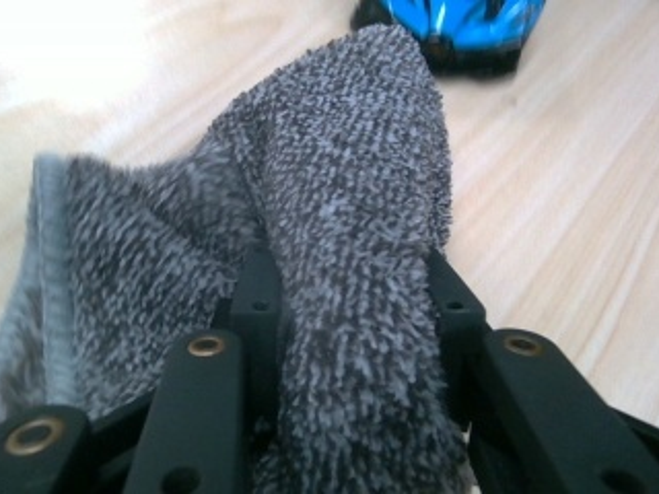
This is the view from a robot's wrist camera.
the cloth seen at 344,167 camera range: 9 cm
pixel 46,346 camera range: 9 cm
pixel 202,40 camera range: 16 cm
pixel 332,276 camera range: 8 cm
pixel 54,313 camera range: 9 cm
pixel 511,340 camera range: 7 cm
